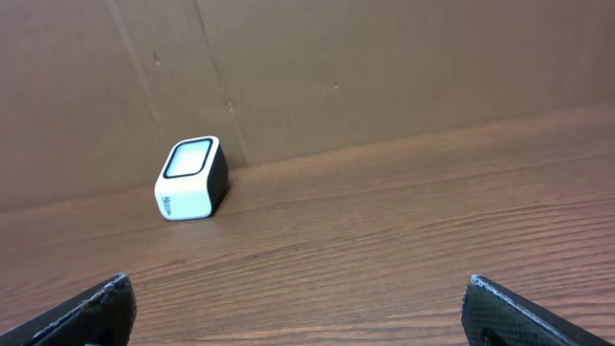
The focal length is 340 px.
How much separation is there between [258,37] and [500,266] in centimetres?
47.3

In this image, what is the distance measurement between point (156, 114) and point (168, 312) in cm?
39.8

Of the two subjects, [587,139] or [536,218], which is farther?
[587,139]

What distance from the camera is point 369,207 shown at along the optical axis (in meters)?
0.454

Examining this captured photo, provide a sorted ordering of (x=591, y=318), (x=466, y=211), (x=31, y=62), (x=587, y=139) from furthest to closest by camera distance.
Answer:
(x=31, y=62) > (x=587, y=139) > (x=466, y=211) > (x=591, y=318)

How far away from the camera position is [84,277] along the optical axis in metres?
0.448

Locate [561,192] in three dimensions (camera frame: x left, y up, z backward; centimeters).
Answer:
(-29.1, -2.2, -39.7)

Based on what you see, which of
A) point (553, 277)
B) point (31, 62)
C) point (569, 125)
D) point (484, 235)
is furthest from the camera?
point (31, 62)

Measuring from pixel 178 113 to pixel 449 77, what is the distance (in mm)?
487

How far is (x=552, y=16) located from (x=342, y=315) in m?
0.554

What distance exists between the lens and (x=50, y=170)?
0.691 metres

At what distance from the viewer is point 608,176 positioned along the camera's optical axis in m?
0.404

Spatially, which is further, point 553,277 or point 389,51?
point 389,51

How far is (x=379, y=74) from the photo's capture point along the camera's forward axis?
1.903 ft

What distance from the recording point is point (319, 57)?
57.0cm

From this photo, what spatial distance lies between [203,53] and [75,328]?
0.573 meters

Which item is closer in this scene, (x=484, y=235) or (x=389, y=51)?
(x=484, y=235)

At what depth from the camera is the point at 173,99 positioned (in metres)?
0.614

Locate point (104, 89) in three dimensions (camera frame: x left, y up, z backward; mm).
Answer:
(377, 154, -611)

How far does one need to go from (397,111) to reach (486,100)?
0.497 ft

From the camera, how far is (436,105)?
60.0 centimetres

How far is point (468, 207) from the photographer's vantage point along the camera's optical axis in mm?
409

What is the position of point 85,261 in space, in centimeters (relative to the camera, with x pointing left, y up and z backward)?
(32.3, -12.9, -48.2)
